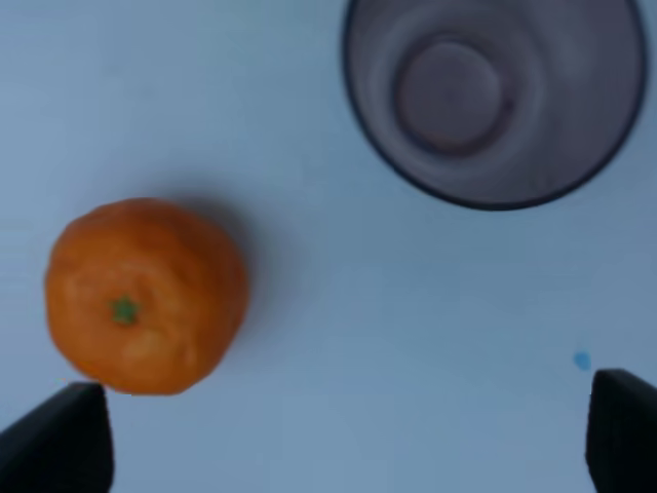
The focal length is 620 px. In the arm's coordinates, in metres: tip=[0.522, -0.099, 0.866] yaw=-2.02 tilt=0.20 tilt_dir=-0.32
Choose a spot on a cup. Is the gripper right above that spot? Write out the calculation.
Cup: at (498, 98)
Where the gripper would land: (346, 262)
Offset right in the picture ≈ 0.059 m
Offset up in the picture ≈ 0.065 m
Picture right, in the arm's axes = (cos(yaw), sin(yaw)) = (cos(-2.02), sin(-2.02)) = (-0.434, -0.901)
Picture up, in the arm's axes = (-sin(yaw), cos(yaw)) = (0.901, -0.434)
Move = offset right × picture right + offset up × picture up = 0.059 × (-0.434, -0.901) + 0.065 × (0.901, -0.434) = (0.033, -0.081) m
Goal = tip + move = (0.522, -0.099) + (0.033, -0.081) = (0.555, -0.180) m
Length of the move = √(0.033² + (-0.081)²) = 0.087 m
Lined up (within 0.02 m)? 0.087 ≥ 0.02, so no
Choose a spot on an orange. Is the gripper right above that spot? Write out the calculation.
Orange: at (145, 296)
Where the gripper would land: (346, 262)
Offset right in the picture ≈ -0.068 m
Offset up in the picture ≈ -0.002 m
Picture right, in the arm's axes = (cos(yaw), sin(yaw)) = (cos(-2.02), sin(-2.02)) = (-0.434, -0.901)
Picture up, in the arm's axes = (-sin(yaw), cos(yaw)) = (0.901, -0.434)
Move = offset right × picture right + offset up × picture up = -0.068 × (-0.434, -0.901) + (-0.002) × (0.901, -0.434) = (0.028, 0.062) m
Goal = tip + move = (0.522, -0.099) + (0.028, 0.062) = (0.550, -0.037) m
Length of the move = √(0.028² + 0.062²) = 0.068 m
Lined up (within 0.02 m)? 0.068 ≥ 0.02, so no
